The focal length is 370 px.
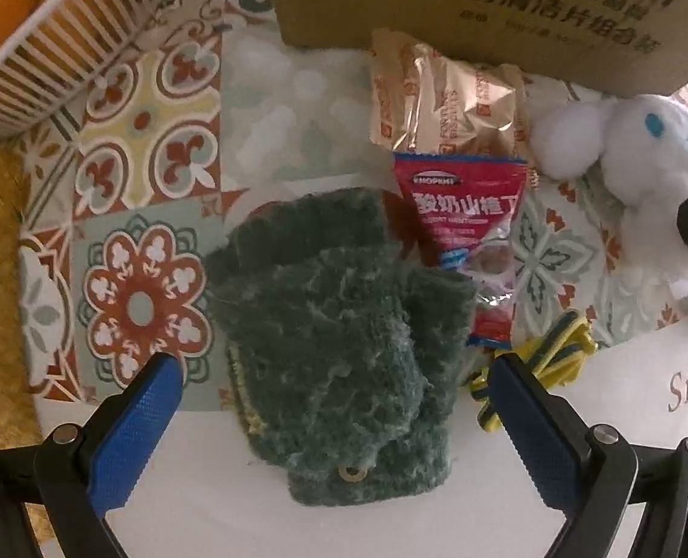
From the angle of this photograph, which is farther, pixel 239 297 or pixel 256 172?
pixel 256 172

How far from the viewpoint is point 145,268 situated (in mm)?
160

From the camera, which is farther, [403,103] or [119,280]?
[119,280]

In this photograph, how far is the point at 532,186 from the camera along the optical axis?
0.16m

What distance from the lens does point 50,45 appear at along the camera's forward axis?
0.382 feet

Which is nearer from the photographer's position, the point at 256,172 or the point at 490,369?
the point at 490,369

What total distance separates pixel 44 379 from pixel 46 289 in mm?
52

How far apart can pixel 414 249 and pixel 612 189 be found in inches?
4.14

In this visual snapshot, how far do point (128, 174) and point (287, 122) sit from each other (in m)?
0.09

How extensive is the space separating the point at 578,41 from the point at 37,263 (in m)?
0.31

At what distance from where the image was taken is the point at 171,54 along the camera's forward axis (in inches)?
6.61

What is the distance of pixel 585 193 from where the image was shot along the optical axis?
0.16 metres

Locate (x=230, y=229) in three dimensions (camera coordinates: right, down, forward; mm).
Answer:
(-51, -22, 161)

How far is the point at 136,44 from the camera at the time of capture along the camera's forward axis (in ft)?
0.56

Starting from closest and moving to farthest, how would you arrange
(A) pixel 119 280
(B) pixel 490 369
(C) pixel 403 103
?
(B) pixel 490 369 → (C) pixel 403 103 → (A) pixel 119 280

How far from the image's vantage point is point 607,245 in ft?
0.51

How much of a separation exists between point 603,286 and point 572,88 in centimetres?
11.0

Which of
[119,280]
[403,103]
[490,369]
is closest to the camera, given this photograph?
[490,369]

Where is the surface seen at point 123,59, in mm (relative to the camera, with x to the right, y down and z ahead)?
(-135, -132, 169)

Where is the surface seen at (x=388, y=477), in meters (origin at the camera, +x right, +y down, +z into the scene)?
(0.017, 0.076, 0.128)

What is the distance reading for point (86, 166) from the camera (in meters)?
0.16

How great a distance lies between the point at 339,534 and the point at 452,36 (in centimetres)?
24.2

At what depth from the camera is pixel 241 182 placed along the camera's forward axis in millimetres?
162
